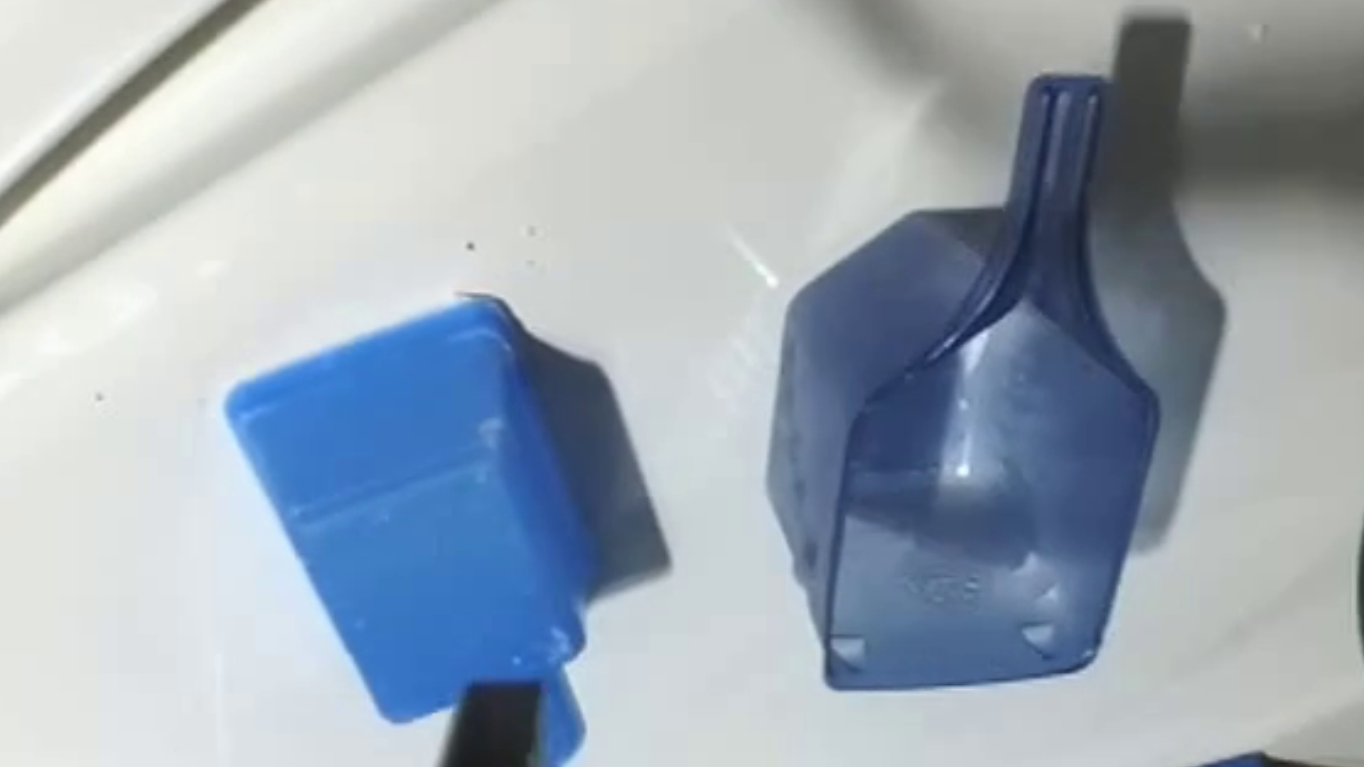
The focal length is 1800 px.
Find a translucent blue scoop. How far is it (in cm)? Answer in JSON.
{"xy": [967, 409], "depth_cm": 34.7}
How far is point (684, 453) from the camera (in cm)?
41.5
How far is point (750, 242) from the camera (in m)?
0.393
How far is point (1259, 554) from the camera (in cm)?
47.4
